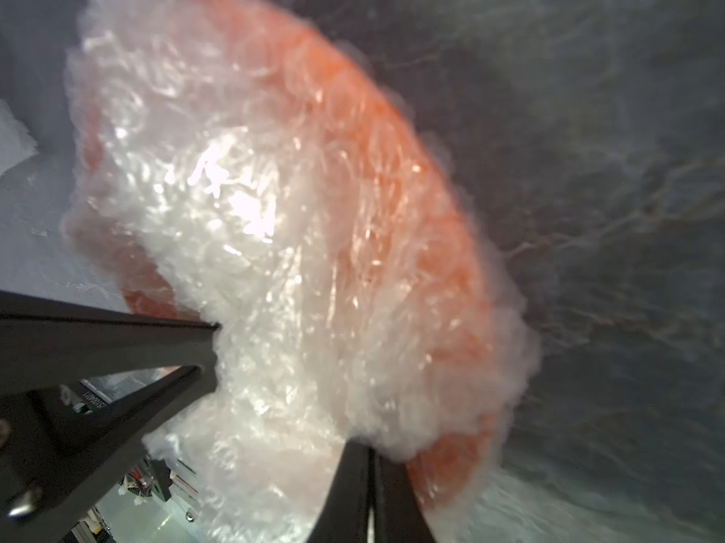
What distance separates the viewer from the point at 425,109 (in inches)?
2.42

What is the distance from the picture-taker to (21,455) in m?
0.079

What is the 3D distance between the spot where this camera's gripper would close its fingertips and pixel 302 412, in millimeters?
22

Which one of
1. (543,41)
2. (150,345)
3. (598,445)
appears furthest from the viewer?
(150,345)

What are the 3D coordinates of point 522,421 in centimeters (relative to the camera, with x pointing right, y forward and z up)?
(4.2, 8.1, -3.7)

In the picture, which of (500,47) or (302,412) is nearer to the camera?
(500,47)

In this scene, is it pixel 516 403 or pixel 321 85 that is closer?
pixel 321 85

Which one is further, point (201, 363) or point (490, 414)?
point (201, 363)

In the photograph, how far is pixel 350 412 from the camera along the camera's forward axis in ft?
0.283

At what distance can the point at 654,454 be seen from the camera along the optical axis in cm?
6.8

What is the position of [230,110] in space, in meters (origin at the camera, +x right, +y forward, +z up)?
(-0.026, 0.060, 0.030)

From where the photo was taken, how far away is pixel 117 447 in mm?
96

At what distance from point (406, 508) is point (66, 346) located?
0.309 feet

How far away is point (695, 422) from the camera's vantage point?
0.203 feet

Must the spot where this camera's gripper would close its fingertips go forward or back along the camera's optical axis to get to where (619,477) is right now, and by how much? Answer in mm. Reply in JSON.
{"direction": "back", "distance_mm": 22}

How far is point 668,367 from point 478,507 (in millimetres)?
70

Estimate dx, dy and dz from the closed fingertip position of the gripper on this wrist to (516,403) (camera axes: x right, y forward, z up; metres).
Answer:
(0.039, -0.016, 0.017)

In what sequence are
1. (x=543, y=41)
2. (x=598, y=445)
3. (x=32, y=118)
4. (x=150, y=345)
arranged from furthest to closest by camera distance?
(x=32, y=118) → (x=150, y=345) → (x=598, y=445) → (x=543, y=41)

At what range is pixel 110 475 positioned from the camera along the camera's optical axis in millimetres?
97

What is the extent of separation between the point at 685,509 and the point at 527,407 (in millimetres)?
36

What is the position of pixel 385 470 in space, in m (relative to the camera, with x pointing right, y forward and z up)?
(0.005, 0.072, -0.044)

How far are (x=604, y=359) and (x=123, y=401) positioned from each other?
0.138m

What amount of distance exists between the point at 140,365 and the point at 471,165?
0.362 ft

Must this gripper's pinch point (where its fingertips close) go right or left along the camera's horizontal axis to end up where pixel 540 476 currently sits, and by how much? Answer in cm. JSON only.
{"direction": "right", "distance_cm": 4.8}

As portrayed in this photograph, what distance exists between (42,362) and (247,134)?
0.078 m

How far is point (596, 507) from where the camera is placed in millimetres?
79

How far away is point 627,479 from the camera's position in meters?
0.073
